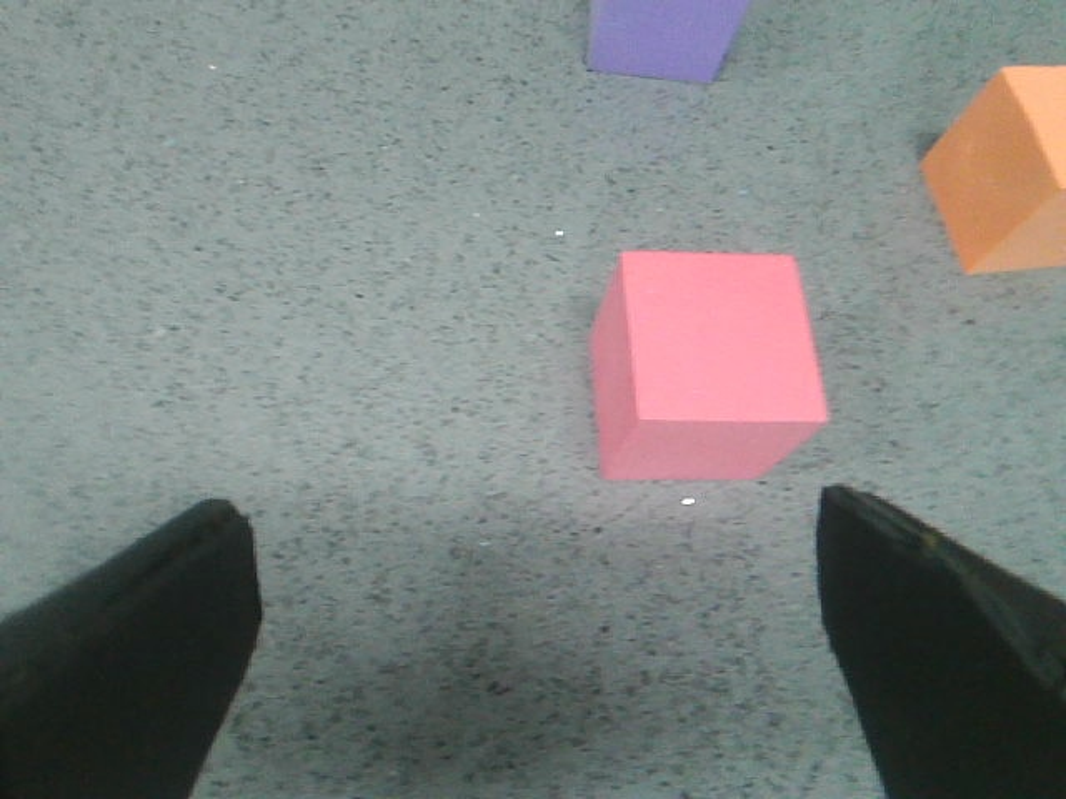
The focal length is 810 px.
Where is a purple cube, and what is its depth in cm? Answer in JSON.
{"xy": [665, 37], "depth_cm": 36.4}
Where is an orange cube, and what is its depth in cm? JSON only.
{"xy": [1008, 170], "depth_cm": 32.9}
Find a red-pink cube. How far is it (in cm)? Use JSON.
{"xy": [707, 358], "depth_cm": 25.4}
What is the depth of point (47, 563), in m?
0.262
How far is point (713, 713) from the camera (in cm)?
26.6
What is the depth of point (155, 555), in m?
0.088
